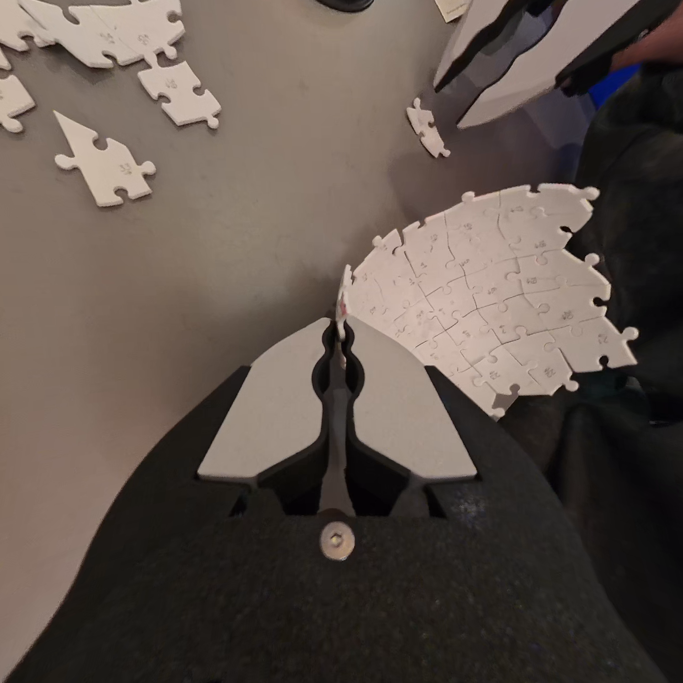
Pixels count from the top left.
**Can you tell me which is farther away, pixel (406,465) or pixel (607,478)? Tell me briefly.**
Pixel (607,478).

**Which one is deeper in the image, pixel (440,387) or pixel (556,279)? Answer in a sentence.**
It would be pixel (556,279).

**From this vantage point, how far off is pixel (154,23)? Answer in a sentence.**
Its depth is about 14.4 centimeters.

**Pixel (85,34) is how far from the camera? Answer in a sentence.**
The camera is 13.1 centimeters from pixel (85,34).

